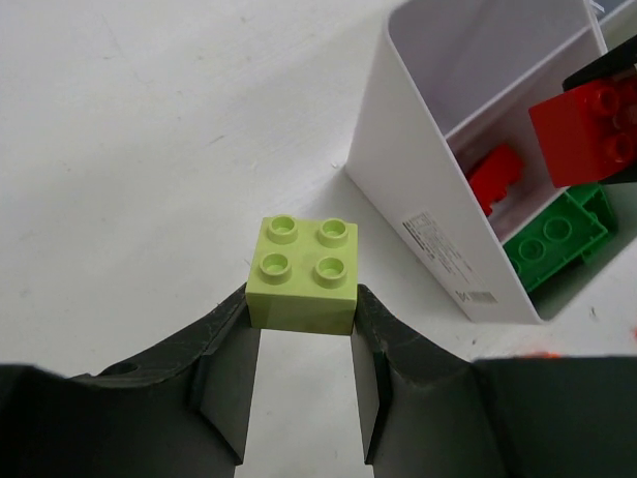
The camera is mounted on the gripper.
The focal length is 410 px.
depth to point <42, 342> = 0.235 m
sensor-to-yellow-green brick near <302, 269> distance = 0.120 m
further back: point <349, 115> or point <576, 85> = point <349, 115>
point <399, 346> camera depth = 0.086 m
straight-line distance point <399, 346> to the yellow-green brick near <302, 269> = 0.043 m
